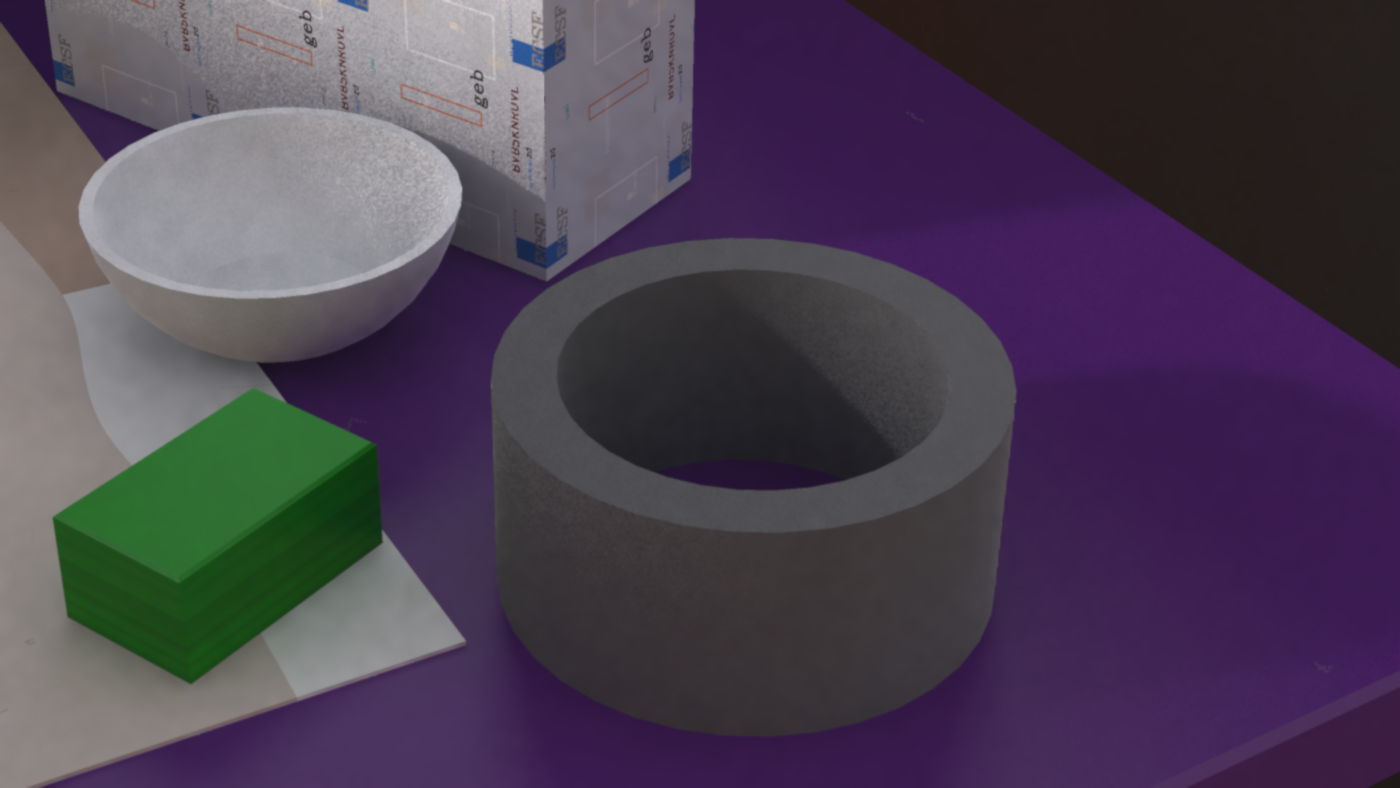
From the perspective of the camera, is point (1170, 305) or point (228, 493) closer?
point (228, 493)

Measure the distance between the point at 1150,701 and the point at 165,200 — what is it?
0.26 metres

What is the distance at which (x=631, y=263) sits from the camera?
1.740 feet

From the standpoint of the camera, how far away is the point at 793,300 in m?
0.53

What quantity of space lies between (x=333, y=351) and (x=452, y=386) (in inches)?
1.10

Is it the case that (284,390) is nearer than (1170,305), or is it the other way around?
(284,390)

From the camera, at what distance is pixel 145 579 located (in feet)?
1.58

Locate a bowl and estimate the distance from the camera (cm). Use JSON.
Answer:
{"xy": [272, 228], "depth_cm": 61.5}

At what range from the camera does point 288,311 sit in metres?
0.55

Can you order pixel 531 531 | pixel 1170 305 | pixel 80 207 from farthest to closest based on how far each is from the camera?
pixel 1170 305 → pixel 80 207 → pixel 531 531

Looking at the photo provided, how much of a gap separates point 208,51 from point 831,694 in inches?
10.27

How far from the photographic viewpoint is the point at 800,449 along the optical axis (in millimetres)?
552

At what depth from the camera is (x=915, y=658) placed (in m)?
0.49

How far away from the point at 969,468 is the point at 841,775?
2.41 inches

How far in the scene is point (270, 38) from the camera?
62.9cm

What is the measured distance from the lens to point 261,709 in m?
0.49

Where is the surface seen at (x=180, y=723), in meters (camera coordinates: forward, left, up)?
(0.482, 0.097, -0.061)

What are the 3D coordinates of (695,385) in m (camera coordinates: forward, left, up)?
(0.544, 0.001, 0.002)
